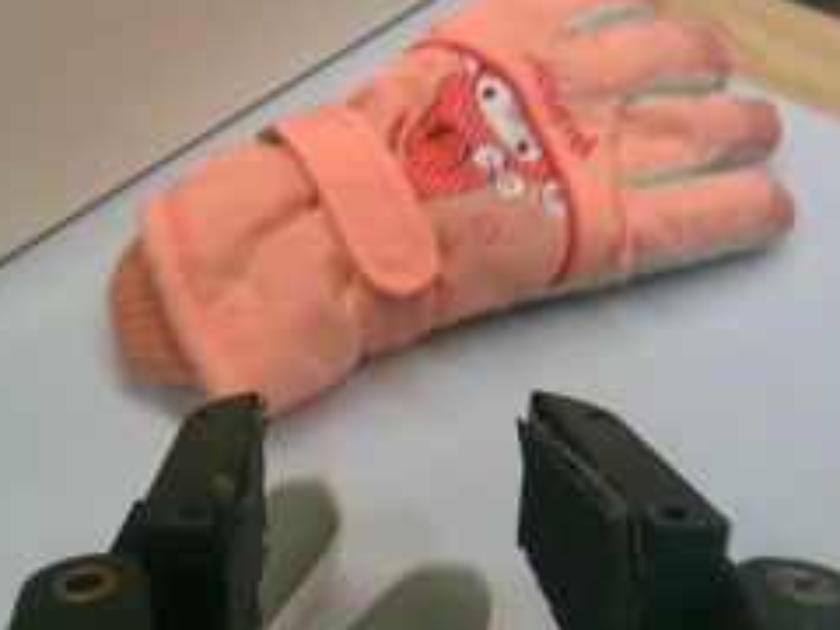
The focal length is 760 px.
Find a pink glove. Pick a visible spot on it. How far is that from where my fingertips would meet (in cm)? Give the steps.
Where the fingertips would meet: pixel (390, 471), depth: about 11.2 cm
Pink glove: pixel (530, 169), depth: about 20.3 cm
Forward = object depth - fingertip depth = 20.3 - 11.2 = 9.1 cm
Right of the fingertips: about 4.5 cm
Down from the fingertips: about -7.4 cm
Total distance = sqrt(forward^2 + right^2 + down^2) = sqrt(9.1^2 + 4.5^2 + (-7.4)^2) = 12.6 cm
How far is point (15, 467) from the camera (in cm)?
21.4
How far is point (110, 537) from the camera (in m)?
0.20
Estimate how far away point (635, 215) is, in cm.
20.8
